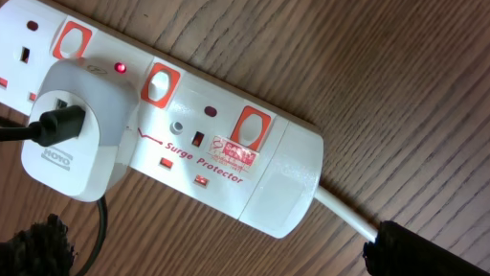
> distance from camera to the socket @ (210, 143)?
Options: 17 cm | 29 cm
17 cm
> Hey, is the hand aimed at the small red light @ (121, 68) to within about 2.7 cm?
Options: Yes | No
No
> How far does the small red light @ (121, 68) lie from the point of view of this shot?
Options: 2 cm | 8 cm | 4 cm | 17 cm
17 cm
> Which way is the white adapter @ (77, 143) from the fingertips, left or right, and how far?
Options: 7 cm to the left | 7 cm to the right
7 cm to the left
